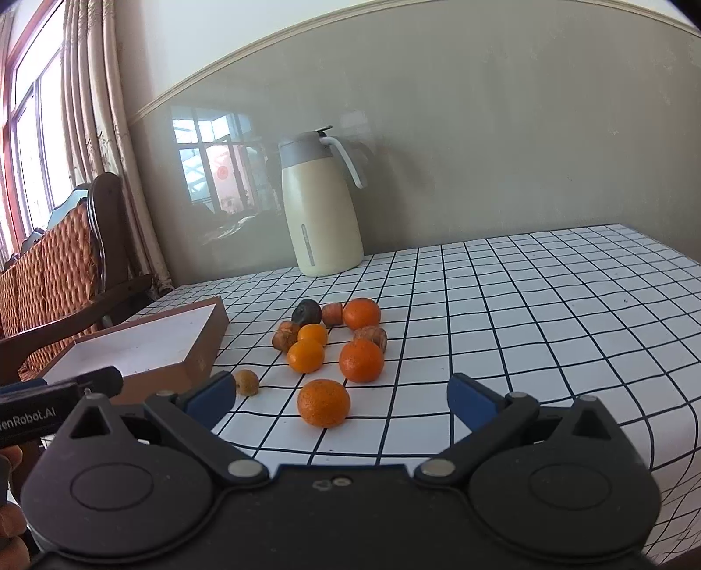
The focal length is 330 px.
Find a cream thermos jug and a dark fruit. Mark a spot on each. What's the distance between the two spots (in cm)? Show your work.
Cream thermos jug: at (322, 222), depth ≈ 58.3 cm
Dark fruit: at (307, 313), depth ≈ 39.7 cm
Offset across the image ≈ 15.7 cm
Depth offset = 58.3 - 39.7 = 18.6 cm
Straight-line distance = sqrt(offset across the image^2 + depth offset^2) = sqrt(15.7^2 + 18.6^2) = 24.3 cm
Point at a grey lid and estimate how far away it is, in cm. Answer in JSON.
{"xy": [302, 147], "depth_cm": 54.5}
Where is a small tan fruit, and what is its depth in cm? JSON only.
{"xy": [246, 380], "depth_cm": 29.3}
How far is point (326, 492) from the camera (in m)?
0.05
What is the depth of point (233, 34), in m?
0.60
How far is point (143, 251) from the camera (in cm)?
83.8
